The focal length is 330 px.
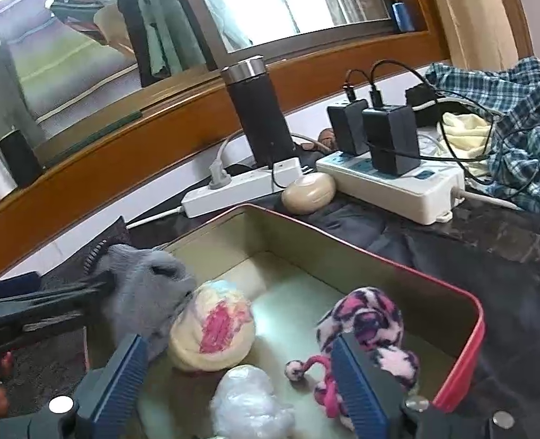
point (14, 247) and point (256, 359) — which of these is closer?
point (256, 359)

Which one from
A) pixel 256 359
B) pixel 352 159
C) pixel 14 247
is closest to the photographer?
pixel 256 359

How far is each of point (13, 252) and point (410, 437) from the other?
2.221ft

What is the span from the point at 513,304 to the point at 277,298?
18.8 cm

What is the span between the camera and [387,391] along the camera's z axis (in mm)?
78

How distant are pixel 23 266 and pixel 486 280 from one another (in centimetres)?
71.2

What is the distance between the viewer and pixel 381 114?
0.29 meters

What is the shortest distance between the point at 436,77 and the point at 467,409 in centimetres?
69.7

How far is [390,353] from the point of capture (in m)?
0.14

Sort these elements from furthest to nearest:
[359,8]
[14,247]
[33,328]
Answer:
[359,8] > [14,247] > [33,328]

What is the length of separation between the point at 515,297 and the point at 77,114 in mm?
1765

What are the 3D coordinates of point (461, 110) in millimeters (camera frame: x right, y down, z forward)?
(385, -227, 545)

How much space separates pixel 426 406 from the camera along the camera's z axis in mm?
69

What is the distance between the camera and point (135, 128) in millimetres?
560

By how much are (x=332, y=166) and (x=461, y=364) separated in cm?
31.3

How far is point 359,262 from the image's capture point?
0.20 meters

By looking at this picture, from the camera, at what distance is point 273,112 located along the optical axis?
0.47 meters

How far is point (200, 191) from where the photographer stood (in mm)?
499

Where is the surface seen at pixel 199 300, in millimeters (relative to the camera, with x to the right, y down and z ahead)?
(-46, 52, 203)

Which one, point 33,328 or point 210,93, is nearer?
point 33,328

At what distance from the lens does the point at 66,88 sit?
1.32m

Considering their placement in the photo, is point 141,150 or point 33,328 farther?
point 141,150

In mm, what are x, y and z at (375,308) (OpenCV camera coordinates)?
(55, 44, 158)
